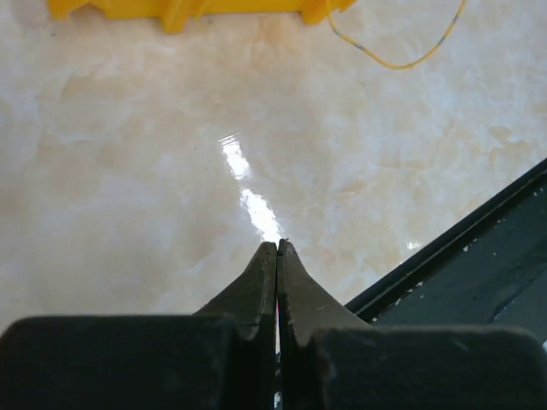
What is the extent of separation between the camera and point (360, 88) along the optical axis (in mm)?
261

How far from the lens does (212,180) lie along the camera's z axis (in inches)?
8.45

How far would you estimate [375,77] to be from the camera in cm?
26.7

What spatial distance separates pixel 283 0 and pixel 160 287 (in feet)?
0.564

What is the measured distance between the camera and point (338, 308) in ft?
0.274

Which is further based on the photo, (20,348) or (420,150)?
(420,150)

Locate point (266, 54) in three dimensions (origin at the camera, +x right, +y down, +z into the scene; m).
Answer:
(-0.004, -0.092, 0.232)

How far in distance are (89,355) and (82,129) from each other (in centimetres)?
18.1

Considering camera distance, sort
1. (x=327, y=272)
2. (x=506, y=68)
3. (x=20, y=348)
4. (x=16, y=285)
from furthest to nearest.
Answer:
(x=506, y=68)
(x=327, y=272)
(x=16, y=285)
(x=20, y=348)

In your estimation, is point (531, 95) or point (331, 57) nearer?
point (331, 57)

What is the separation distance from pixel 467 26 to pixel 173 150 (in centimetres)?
26.5

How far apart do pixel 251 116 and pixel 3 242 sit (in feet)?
0.461

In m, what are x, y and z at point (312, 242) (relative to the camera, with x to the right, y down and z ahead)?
(0.024, 0.023, 0.240)

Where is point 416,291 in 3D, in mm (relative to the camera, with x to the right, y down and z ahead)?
(102, 62, 272)

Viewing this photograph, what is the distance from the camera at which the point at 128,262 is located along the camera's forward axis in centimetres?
19.5

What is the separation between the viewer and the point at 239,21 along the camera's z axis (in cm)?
22.5

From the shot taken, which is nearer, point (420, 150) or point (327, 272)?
point (327, 272)

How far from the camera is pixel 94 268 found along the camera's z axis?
0.188 meters

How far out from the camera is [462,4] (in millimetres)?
308

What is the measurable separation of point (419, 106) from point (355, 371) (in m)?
0.286

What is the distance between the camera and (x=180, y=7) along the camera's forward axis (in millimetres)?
176

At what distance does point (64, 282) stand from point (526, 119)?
1.247 feet

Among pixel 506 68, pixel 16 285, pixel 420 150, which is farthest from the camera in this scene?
pixel 506 68
